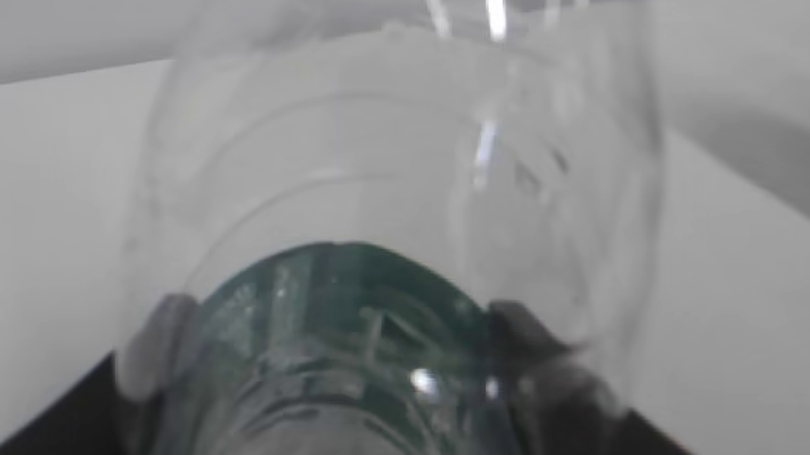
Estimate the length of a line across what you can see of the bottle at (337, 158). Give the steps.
Physical size ≈ 19.8 cm
Endpoints: (148, 140), (660, 189)
Apparent size = √((660 − 148)² + (189 − 140)²) = 514 px
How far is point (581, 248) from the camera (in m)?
0.26
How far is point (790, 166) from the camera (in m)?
0.32
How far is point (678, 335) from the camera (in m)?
0.23
